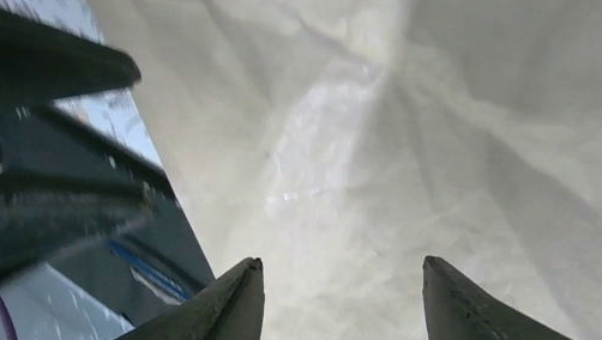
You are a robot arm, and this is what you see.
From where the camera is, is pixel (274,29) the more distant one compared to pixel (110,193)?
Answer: yes
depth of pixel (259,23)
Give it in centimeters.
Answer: about 20.3 centimeters
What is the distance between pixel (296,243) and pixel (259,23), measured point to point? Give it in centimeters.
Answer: about 9.2 centimeters
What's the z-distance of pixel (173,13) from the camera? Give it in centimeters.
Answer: about 22.3 centimeters
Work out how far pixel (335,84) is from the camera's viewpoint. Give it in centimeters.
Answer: about 19.4 centimeters
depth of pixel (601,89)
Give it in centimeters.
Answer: about 14.4 centimeters
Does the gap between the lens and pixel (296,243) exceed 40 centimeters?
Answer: no
